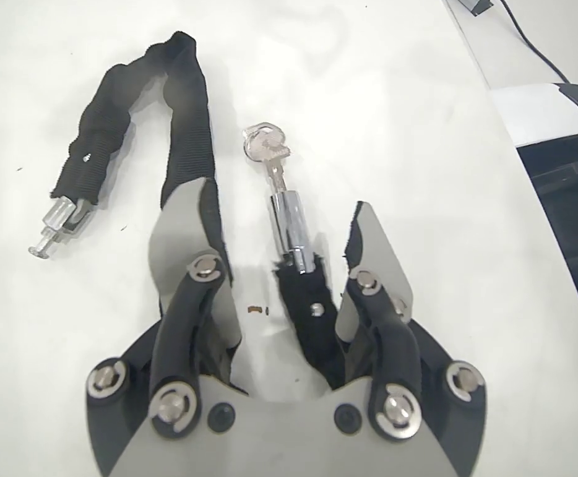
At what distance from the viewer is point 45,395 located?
0.153m

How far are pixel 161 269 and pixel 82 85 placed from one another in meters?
0.184

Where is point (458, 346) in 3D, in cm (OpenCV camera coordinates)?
(10.0, 6.3, 17.8)

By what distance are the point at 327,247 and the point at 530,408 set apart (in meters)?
0.153

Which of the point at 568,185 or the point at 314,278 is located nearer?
the point at 314,278

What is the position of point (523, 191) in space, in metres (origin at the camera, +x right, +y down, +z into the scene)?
(0.166, -0.033, 0.202)

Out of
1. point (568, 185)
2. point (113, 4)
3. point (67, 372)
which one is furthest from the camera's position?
point (568, 185)

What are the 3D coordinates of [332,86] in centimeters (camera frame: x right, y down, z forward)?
(3.2, -11.0, 20.5)

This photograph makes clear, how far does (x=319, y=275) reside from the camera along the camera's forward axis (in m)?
0.166

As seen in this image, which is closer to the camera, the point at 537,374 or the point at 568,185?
the point at 537,374

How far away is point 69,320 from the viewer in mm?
161

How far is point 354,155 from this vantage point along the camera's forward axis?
19.6 centimetres

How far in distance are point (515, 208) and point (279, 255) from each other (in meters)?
0.166

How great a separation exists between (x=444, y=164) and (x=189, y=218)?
0.601ft

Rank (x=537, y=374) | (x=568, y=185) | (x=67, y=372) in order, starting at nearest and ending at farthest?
(x=67, y=372) < (x=537, y=374) < (x=568, y=185)

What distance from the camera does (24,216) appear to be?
16.8cm

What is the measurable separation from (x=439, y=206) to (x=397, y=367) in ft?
0.516

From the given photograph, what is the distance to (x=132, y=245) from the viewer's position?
171 mm

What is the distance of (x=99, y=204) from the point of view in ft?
0.569

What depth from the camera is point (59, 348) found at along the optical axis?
6.21 inches

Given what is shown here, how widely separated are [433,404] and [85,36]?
11.26 inches

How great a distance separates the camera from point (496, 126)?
21.1 centimetres

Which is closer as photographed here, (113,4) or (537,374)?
(537,374)
